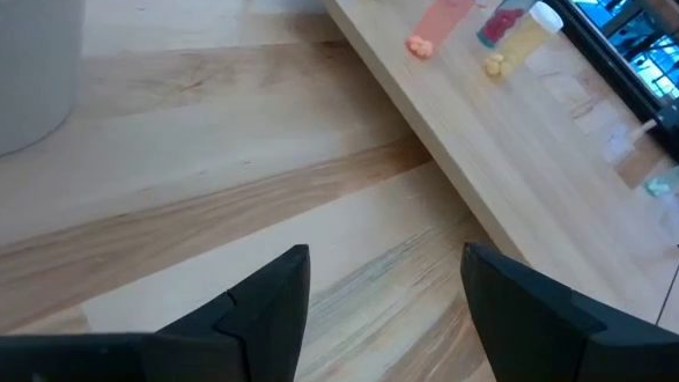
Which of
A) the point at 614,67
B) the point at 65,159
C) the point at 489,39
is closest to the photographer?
the point at 65,159

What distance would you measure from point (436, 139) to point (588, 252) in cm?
13.5

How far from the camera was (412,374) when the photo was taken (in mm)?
203

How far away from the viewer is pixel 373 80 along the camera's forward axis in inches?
12.60

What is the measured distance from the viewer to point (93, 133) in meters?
0.194

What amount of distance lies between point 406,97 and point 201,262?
16.2 centimetres

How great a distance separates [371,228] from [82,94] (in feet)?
0.586

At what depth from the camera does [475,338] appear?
233mm

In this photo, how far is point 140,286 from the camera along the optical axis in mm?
170

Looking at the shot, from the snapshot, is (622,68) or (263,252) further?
(622,68)

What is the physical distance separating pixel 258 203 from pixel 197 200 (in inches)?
1.29

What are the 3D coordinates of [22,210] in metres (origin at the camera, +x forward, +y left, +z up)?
(0.165, 0.137, -0.008)

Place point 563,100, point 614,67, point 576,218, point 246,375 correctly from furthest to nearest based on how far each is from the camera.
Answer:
point 614,67, point 563,100, point 576,218, point 246,375

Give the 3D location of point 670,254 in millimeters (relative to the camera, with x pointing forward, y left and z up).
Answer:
(305, -281, -54)

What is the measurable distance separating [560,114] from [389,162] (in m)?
0.190

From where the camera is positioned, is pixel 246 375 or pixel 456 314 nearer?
pixel 246 375

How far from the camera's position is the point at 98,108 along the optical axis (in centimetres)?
20.2

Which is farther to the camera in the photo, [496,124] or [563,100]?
[563,100]

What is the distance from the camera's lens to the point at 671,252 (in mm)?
306

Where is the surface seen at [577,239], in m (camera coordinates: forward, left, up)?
(0.256, -0.168, -0.034)

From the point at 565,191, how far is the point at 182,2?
0.313 metres

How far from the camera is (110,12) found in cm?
23.6

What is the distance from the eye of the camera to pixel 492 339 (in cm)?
8.6
